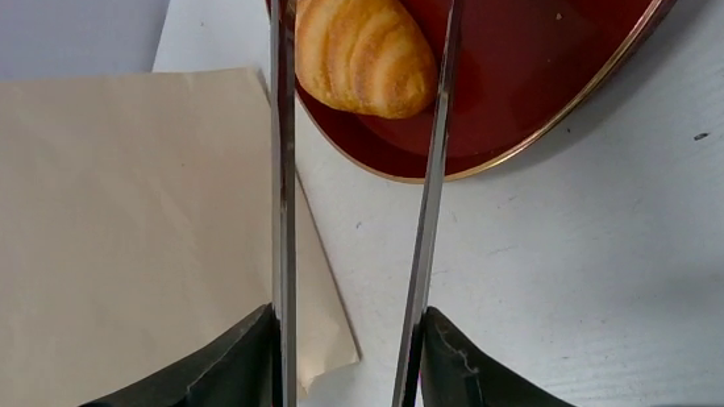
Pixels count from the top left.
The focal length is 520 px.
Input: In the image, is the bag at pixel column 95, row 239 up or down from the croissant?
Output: down
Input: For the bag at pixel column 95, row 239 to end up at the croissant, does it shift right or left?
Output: right
